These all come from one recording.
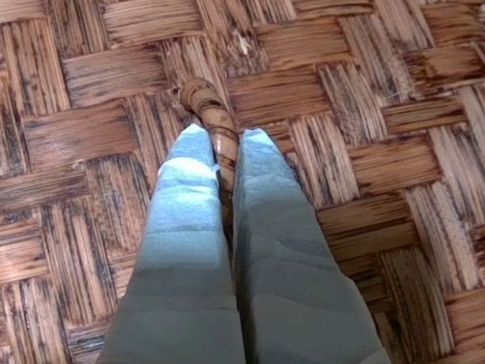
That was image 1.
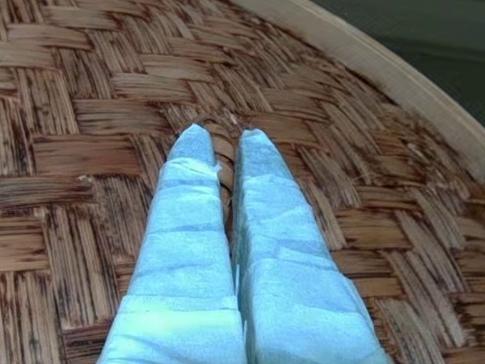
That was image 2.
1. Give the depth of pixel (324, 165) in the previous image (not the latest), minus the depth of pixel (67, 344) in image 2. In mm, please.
30mm.
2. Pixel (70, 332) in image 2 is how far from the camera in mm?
About 127mm.
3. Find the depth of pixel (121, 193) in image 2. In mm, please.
About 152mm.
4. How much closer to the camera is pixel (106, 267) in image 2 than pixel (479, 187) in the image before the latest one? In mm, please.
28mm.
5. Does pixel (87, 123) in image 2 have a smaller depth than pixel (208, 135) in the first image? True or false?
False.
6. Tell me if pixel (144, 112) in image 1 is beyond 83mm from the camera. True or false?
True.
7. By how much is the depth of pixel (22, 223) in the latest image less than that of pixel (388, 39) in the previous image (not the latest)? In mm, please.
29mm.
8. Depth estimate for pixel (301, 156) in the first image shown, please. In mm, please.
About 155mm.
